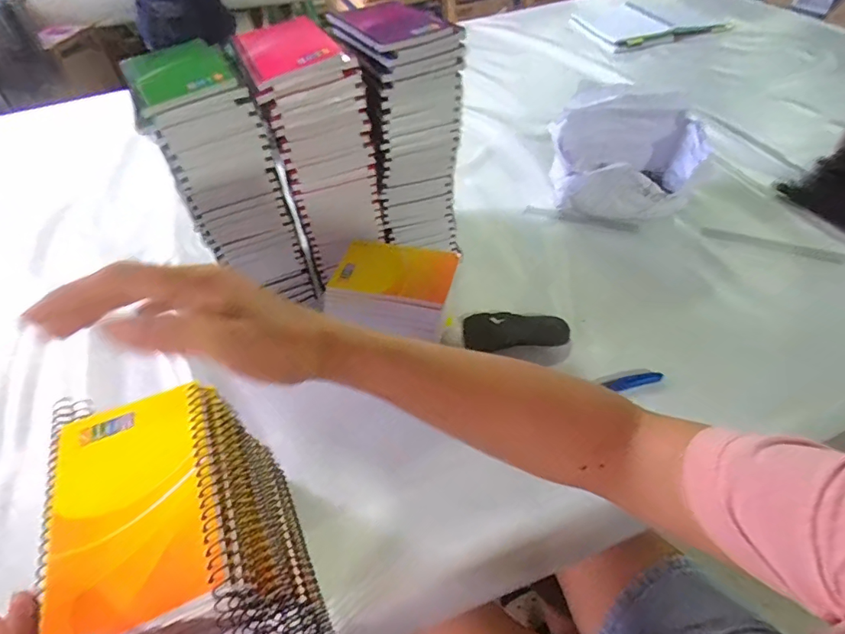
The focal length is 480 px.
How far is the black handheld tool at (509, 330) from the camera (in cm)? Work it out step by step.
Opposite edges: (461, 333), (569, 328)
Real size parallel to the image plane ≈ 12.8 cm
Apparent size = √((569 - 461)² + (333 - 328)²) = 108 px
Depth = focal length × real size / apparent size = 480 × 12.8 / 108 = 56.9 cm
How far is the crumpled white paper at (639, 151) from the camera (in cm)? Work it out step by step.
Opposite edges: (554, 151), (710, 151)
Real size parallel to the image plane ≈ 22.4 cm
Apparent size = 710 - 554 = 156 px
Depth = focal length × real size / apparent size = 480 × 22.4 / 156 = 68.9 cm
